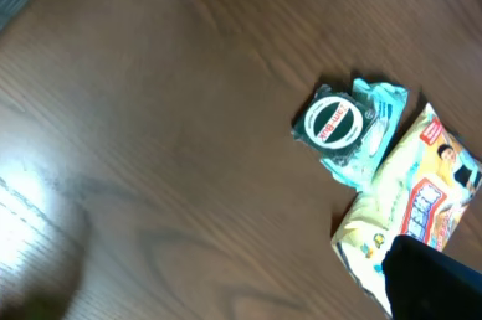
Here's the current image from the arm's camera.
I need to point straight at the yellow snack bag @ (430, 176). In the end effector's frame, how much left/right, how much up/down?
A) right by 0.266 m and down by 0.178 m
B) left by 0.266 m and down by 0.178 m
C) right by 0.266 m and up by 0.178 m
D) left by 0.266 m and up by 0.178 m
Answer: A) right by 0.266 m and down by 0.178 m
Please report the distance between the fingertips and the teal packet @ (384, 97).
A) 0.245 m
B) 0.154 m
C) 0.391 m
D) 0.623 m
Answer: C) 0.391 m
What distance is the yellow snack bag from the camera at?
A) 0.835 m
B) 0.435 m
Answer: B) 0.435 m
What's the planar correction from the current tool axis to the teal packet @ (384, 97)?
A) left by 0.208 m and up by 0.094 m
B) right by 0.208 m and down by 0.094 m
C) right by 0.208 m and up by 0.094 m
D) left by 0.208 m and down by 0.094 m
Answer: B) right by 0.208 m and down by 0.094 m
